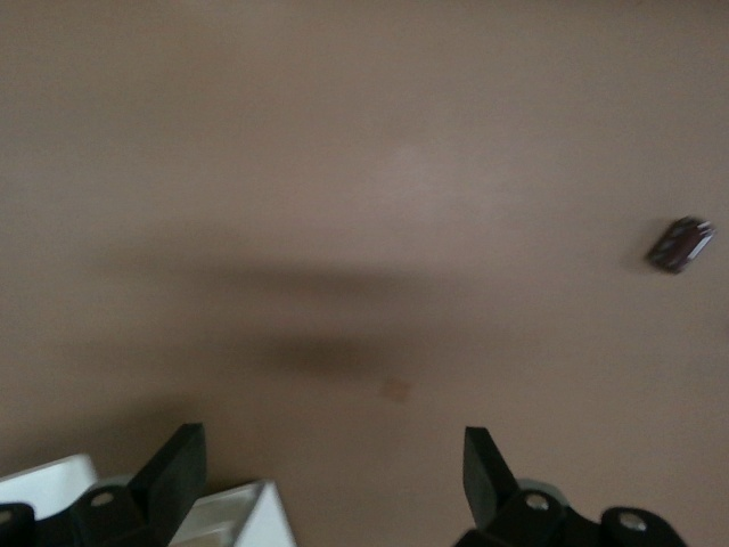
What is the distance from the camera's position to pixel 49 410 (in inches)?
19.33

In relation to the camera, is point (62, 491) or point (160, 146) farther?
point (160, 146)

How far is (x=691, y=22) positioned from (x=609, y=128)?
0.395 ft

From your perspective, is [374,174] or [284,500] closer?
[374,174]

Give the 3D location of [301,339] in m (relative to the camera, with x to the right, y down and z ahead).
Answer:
(-0.070, 0.068, 0.470)

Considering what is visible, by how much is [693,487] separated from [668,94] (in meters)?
0.41

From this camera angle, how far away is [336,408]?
475 mm

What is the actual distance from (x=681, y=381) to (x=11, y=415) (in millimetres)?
731

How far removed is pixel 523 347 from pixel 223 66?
0.42 meters

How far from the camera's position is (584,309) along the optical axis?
452 millimetres

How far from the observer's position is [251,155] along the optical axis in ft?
1.48

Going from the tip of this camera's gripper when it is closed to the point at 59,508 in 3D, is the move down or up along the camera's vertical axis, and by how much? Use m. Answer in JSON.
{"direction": "down", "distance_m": 0.087}

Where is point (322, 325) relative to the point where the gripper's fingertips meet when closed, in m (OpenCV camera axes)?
(-0.036, -0.007, 0.303)

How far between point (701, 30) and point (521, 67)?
0.17m

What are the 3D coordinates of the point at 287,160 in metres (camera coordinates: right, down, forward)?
(-0.082, -0.118, 0.451)

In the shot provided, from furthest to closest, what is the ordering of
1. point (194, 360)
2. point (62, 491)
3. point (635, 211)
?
point (194, 360)
point (635, 211)
point (62, 491)

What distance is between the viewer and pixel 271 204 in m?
0.46

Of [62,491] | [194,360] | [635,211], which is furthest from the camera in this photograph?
[194,360]

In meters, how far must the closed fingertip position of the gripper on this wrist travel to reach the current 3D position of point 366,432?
0.33

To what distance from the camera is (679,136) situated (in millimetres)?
429

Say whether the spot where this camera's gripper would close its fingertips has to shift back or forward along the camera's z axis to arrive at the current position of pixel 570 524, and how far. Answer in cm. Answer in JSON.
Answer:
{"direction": "back", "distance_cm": 6.2}

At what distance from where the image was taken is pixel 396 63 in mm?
436

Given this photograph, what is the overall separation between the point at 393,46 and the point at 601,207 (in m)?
0.26

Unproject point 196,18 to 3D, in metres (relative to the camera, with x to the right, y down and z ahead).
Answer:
(-0.173, -0.259, 0.442)

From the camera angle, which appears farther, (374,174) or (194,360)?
(194,360)

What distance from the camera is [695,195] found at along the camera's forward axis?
17.10 inches

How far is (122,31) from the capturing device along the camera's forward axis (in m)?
0.45
